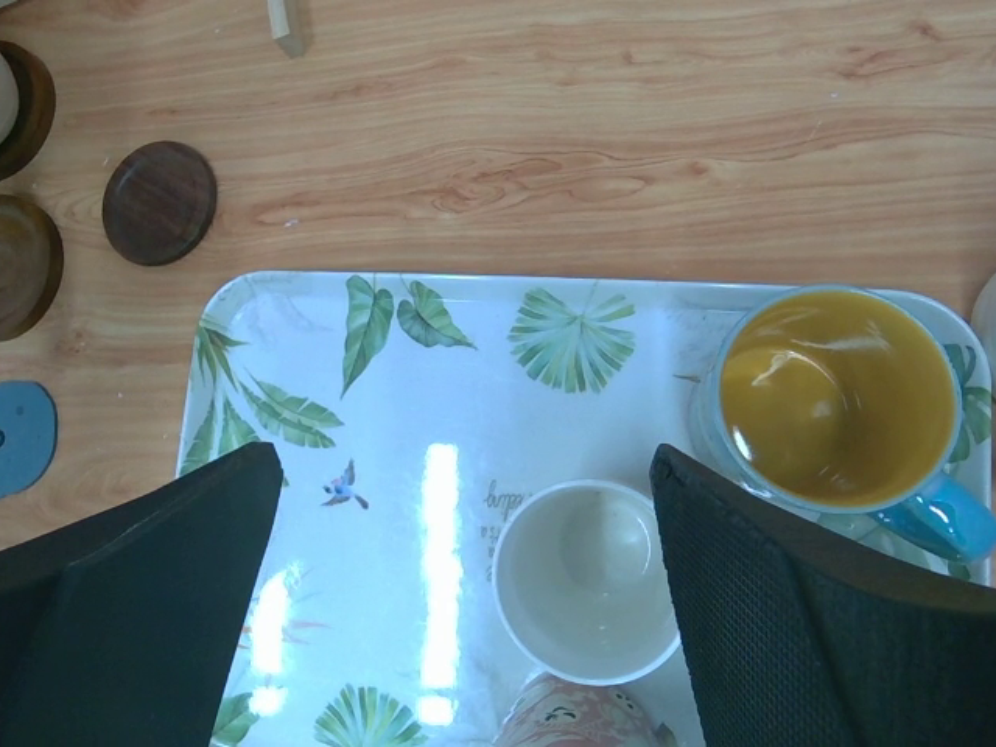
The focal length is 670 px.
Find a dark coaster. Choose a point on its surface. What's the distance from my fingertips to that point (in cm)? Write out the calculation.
Where the fingertips would meet: pixel (457, 458), depth ≈ 14.9 cm
Dark coaster: pixel (157, 210), depth ≈ 46.4 cm
Ahead = object depth - fingertip depth = 46.4 - 14.9 = 31.5 cm
Right of the fingertips ≈ -22.1 cm
Down from the fingertips ≈ -13.0 cm
Straight-line distance = sqrt(ahead^2 + right^2 + down^2) = sqrt(31.5^2 + (-22.1)^2 + (-13.0)^2) = 40.6 cm
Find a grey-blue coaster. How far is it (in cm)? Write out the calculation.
Position in the image: (7, 447)
Opposite edges: (8, 382), (8, 494)
Span in pixels = 494 - 382 = 112 px
True span ≈ 8.0 cm
Depth = focal length * true span / span in pixels = 670 * 8.0 / 112 = 47.9 cm
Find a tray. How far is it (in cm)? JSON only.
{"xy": [428, 405], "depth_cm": 40.0}
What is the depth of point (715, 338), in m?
0.367
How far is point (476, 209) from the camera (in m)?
0.415
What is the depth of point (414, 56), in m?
0.438
